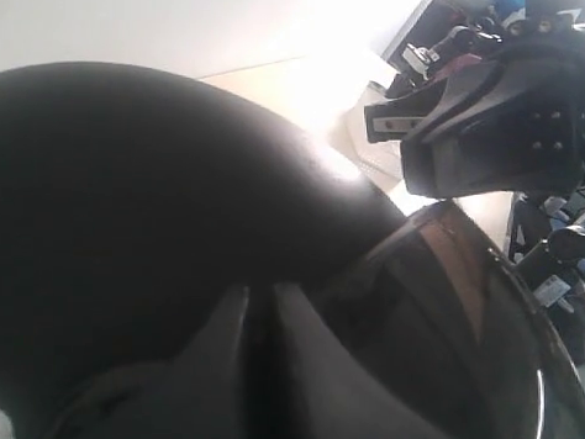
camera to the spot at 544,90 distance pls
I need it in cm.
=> 21.8
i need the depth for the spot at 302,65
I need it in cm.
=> 134.5
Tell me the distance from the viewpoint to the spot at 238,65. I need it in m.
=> 1.100
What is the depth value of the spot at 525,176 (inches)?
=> 8.7
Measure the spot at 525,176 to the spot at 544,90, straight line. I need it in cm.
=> 3.1
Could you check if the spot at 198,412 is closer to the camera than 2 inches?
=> no
